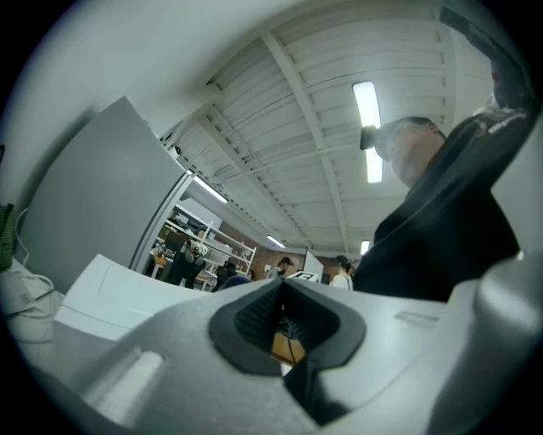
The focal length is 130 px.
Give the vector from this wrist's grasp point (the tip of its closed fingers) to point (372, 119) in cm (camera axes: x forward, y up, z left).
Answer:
(67.8, 87.9, -82.9)

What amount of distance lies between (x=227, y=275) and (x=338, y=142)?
2.937 meters

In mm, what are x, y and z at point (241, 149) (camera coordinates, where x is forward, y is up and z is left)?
(2061, 1141, 600)

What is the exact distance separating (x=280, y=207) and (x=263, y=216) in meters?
0.932

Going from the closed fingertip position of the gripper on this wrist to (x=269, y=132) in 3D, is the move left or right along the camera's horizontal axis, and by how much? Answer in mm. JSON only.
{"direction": "left", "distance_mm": 99}

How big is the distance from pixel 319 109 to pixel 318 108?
1.4 centimetres

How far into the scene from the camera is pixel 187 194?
10.721 feet

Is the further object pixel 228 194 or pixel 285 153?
pixel 228 194

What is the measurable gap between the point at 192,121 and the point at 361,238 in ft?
15.802

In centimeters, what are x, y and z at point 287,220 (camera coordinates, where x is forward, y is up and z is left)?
(357.8, -15.1, -32.4)

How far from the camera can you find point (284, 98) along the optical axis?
3.910ft

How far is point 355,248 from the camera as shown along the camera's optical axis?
4.119 m

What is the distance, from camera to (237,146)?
2.011 m

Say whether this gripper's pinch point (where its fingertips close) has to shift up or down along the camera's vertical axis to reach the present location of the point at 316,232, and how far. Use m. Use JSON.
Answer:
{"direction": "down", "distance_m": 0.504}

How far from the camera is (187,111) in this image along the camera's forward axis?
3.107ft

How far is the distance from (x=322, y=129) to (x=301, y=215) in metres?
2.287

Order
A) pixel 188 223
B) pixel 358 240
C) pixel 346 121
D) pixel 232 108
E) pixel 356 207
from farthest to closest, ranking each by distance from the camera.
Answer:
pixel 358 240 → pixel 188 223 → pixel 356 207 → pixel 232 108 → pixel 346 121

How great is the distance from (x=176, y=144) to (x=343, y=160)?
3372 mm

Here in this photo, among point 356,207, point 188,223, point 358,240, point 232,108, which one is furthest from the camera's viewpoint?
point 358,240

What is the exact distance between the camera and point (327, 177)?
1.861 metres

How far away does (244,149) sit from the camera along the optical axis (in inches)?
80.66

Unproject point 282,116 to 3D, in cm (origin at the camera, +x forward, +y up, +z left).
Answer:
(140.3, 125.8, -8.2)

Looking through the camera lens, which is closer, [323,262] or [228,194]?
[228,194]

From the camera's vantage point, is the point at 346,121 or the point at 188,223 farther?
the point at 188,223

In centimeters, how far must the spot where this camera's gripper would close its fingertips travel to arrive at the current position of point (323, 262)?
452.1

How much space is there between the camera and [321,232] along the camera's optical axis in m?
3.876

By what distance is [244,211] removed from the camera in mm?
4089
